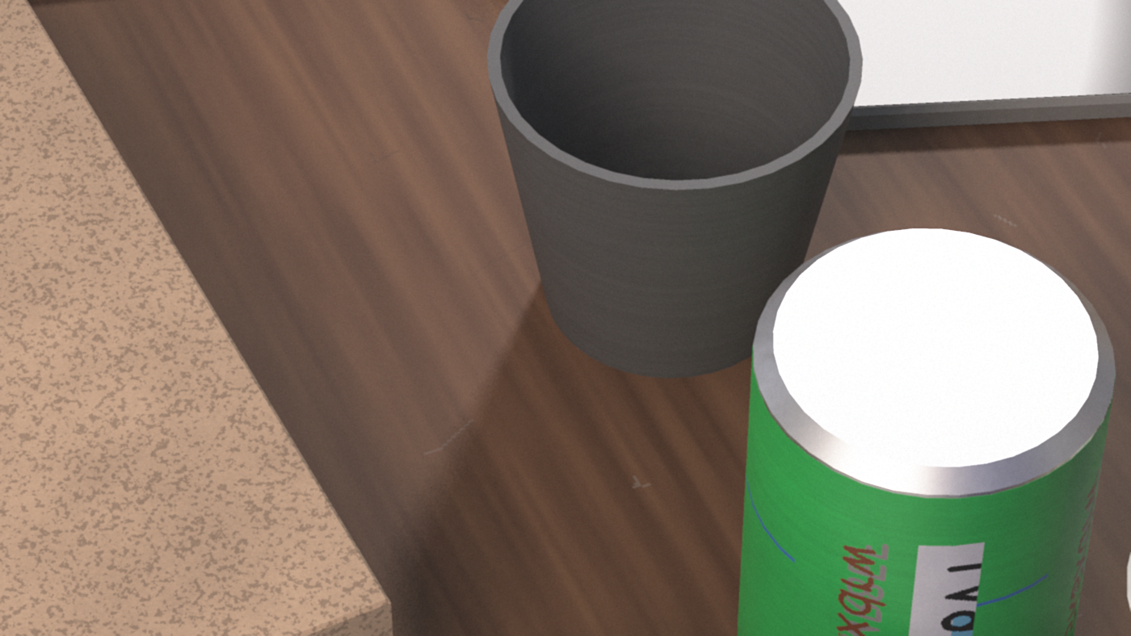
is the cup at 674,120 behind the can at 922,443 depth-wise
Yes or no?
Yes.
I'm trying to tell which is farther from the camera, the spot at 1115,402 or the spot at 897,285.
spot at 1115,402
How much farther into the scene does the spot at 863,215 lie than the spot at 80,450 (millimeters)?
124
From the camera, how far is the spot at 233,398 (millimeters)?
806
what is distance of the spot at 297,519 to the camera
Measure in millimeters.
782
